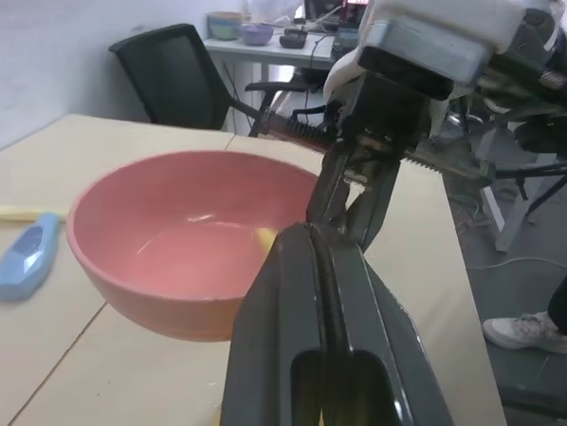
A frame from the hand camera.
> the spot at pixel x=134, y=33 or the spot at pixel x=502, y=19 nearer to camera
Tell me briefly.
It's the spot at pixel x=502, y=19.
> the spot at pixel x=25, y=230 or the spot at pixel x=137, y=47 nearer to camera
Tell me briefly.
It's the spot at pixel x=25, y=230.
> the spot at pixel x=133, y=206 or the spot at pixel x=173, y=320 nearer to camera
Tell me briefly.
It's the spot at pixel x=173, y=320.
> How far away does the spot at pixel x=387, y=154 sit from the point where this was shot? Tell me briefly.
It's 0.163 metres away.
